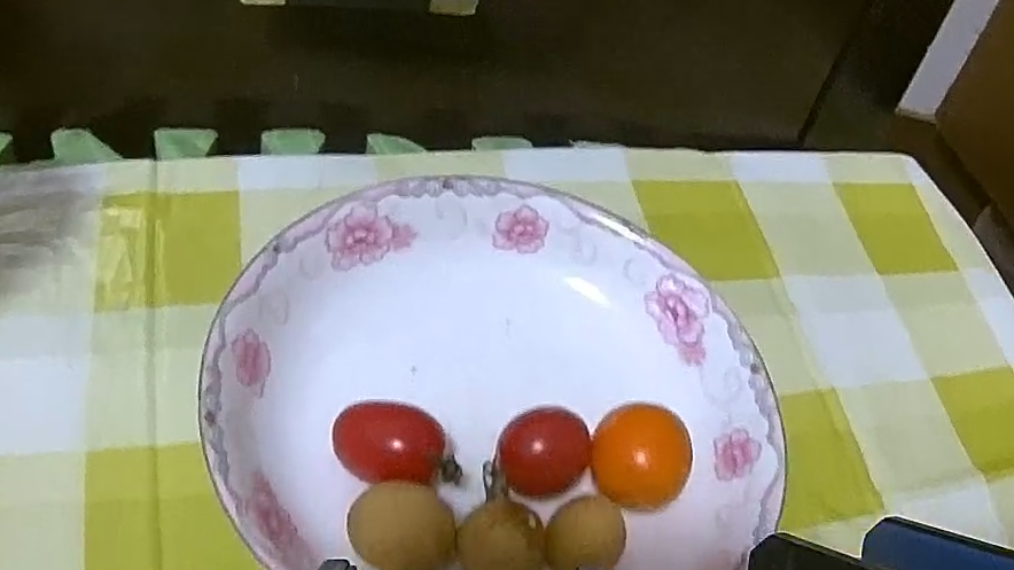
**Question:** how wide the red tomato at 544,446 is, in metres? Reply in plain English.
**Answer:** The width of the red tomato at 544,446 is 0.027 m.

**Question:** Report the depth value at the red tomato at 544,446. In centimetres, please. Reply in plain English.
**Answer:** Measured from the camera, the red tomato at 544,446 is 24.8 cm away.

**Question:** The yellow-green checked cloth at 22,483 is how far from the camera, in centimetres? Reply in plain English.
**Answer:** The distance between the lens and the yellow-green checked cloth at 22,483 is 23.8 cm.

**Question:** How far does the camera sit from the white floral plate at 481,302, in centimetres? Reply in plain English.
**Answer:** The distance from the camera to the white floral plate at 481,302 is 30.2 cm.

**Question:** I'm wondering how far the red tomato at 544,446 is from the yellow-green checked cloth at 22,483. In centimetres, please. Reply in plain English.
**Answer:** The estimated distance from the red tomato at 544,446 to the yellow-green checked cloth at 22,483 is 16.0 cm.

